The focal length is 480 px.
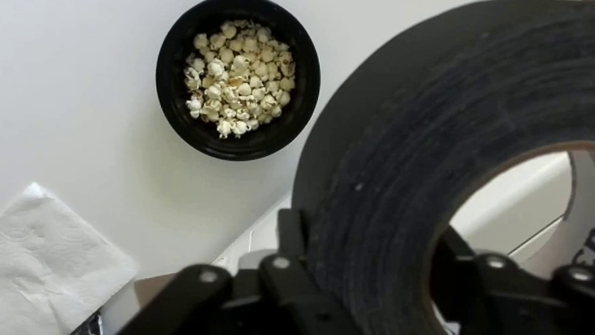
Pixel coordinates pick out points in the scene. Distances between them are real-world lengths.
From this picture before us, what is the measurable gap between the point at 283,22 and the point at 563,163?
317 millimetres

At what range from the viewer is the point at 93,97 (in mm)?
579

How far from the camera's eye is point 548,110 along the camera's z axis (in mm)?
127

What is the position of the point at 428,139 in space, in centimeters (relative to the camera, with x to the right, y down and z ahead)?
(3.3, -0.7, 12.6)

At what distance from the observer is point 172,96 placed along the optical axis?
544 millimetres

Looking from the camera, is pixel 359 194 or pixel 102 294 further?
pixel 102 294

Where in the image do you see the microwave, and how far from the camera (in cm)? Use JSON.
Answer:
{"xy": [516, 201], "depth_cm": 32.8}

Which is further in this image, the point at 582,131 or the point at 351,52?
the point at 351,52

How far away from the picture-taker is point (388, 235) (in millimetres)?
136

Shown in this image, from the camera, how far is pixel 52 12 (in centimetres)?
54.6

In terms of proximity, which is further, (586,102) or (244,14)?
(244,14)

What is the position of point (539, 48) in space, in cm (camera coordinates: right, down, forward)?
(5.7, -2.8, 11.9)

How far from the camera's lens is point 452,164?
130 millimetres

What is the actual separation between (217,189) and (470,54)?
537mm

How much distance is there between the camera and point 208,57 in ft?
1.834

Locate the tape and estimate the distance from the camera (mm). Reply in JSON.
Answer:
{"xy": [436, 82], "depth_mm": 120}

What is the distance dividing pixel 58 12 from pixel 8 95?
11.9cm

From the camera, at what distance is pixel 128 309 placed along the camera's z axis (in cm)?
67.0

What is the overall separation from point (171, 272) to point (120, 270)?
0.069 metres
